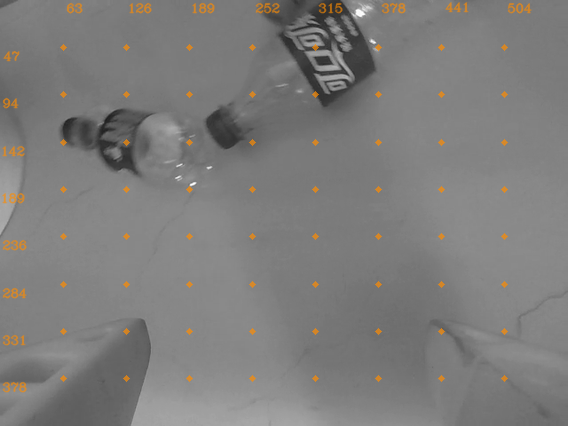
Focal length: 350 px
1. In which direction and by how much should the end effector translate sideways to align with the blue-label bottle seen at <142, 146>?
4.4 inches to the left.
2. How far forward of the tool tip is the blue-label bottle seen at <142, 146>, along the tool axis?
7.8 inches.
